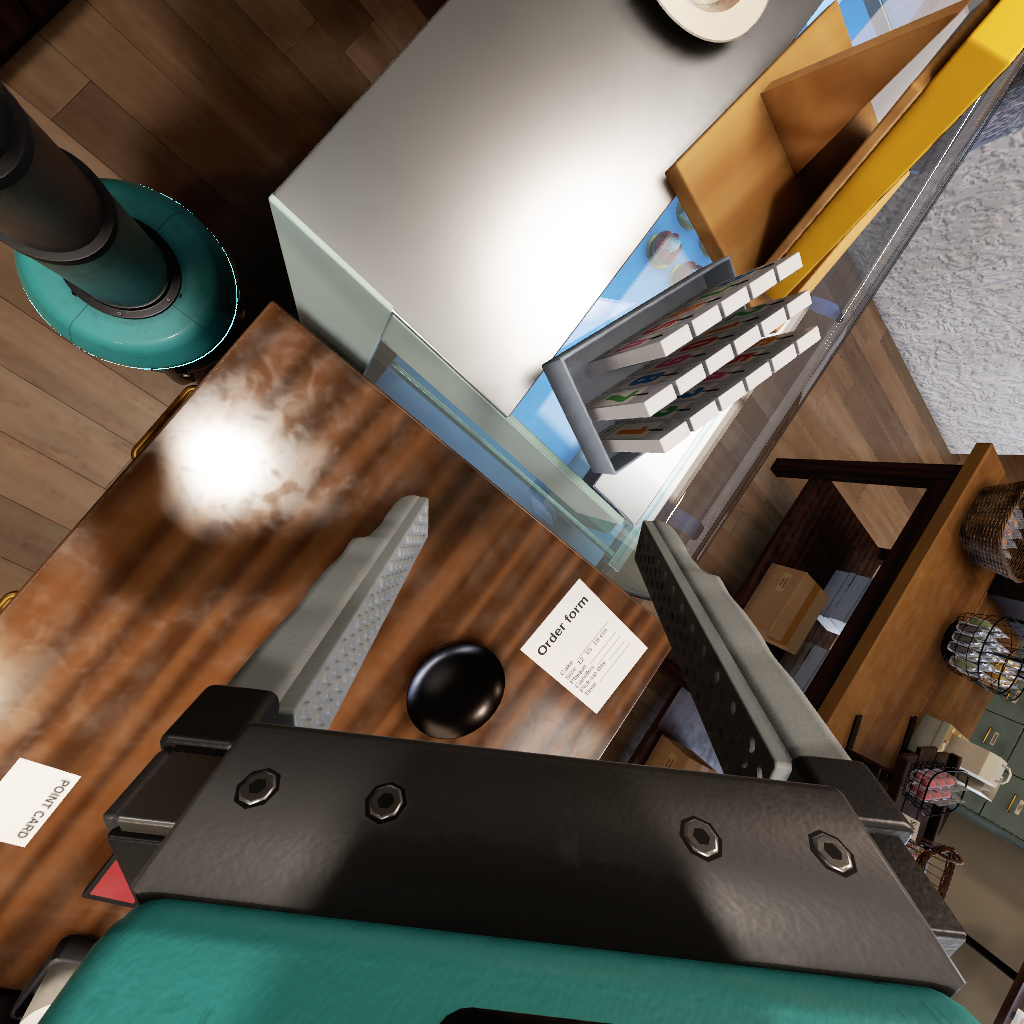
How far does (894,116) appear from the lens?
0.902 ft

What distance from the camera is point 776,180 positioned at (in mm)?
423

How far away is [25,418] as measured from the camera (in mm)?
1126

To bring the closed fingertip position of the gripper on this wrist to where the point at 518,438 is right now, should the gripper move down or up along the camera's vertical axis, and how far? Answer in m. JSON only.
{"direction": "up", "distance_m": 0.074}

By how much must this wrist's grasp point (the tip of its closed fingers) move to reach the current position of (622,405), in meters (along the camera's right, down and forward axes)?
(0.075, -0.086, 0.159)

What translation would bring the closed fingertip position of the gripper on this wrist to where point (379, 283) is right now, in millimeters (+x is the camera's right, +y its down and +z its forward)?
(-105, -174, 150)

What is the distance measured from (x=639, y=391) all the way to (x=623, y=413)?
22 millimetres

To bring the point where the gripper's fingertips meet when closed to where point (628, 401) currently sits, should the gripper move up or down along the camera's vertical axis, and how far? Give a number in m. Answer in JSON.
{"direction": "up", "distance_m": 0.089}

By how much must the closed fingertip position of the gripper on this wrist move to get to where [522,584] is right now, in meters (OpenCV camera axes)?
(0.008, 0.106, 0.506)

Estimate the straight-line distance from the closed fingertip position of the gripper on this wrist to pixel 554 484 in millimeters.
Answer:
300

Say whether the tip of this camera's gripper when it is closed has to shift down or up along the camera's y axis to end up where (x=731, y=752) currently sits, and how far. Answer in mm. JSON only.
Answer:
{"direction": "down", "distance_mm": 41}

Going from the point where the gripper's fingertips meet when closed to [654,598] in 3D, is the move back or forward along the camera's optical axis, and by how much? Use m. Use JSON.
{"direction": "back", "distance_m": 0.027}

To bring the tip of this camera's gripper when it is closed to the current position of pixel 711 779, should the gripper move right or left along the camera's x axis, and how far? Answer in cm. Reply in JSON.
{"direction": "right", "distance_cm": 1.8}

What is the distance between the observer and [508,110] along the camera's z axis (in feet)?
1.098

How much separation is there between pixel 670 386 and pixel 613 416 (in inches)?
1.94

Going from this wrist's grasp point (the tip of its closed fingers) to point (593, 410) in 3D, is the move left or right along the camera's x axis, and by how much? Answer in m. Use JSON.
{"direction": "right", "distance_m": 0.060}

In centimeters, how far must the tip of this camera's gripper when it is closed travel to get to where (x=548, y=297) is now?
27.7

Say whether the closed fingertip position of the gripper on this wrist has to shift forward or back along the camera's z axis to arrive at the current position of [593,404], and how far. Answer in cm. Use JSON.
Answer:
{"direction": "forward", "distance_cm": 20.6}

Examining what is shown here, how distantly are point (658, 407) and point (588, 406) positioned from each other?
0.258 feet

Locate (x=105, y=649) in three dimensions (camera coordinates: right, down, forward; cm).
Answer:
(-45.3, 15.3, 48.5)
